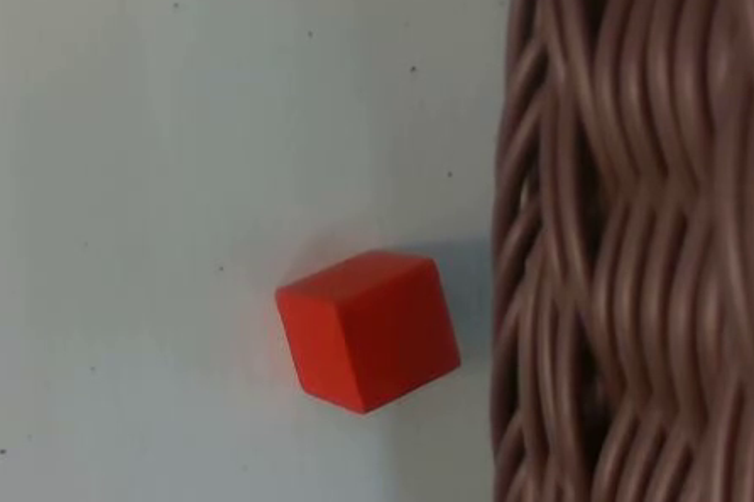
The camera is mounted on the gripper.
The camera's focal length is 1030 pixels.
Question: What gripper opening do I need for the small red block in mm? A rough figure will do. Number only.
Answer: 39

